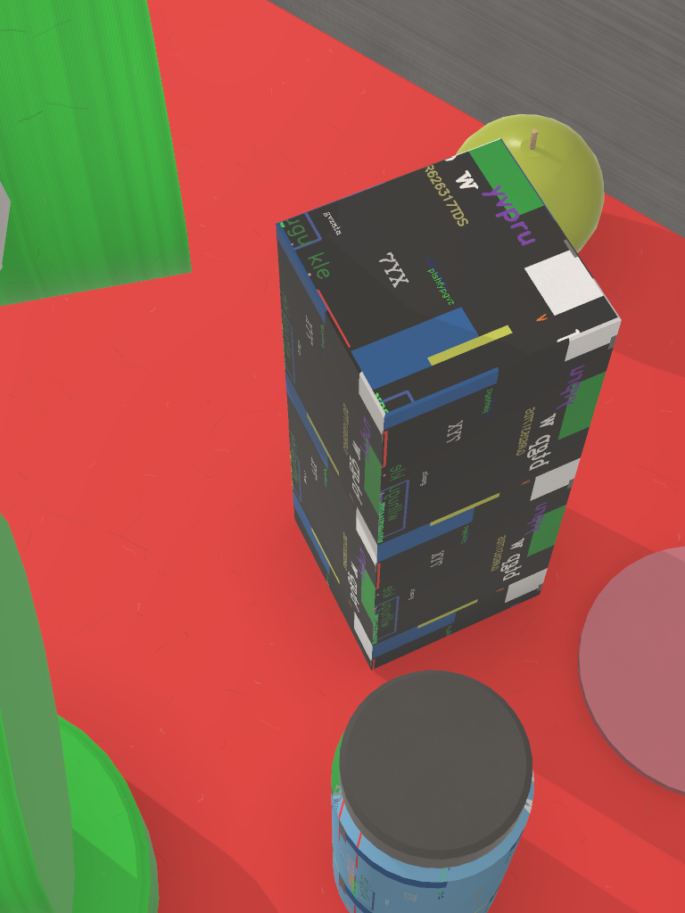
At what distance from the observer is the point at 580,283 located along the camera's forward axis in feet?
1.404

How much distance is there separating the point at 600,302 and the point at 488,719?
123mm

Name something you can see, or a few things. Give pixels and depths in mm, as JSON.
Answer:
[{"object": "jar", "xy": [428, 796], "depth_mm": 428}]

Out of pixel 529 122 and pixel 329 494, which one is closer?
pixel 329 494

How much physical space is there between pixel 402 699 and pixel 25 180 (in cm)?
20.2

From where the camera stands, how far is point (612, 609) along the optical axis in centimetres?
59.1

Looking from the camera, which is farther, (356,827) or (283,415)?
(283,415)

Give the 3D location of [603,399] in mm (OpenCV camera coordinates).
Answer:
(110, -24, 640)

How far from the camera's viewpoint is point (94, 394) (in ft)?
2.103

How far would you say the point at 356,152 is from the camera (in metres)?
0.701

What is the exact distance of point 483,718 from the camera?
0.439 m

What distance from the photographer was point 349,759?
1.422 feet

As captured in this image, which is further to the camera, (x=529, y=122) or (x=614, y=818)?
(x=529, y=122)

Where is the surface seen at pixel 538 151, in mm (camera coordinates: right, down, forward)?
(80, -125, 623)

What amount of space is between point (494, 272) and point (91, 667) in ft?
0.811

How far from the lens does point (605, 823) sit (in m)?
0.556

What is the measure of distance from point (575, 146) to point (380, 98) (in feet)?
0.406

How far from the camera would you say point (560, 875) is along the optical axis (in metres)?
0.548
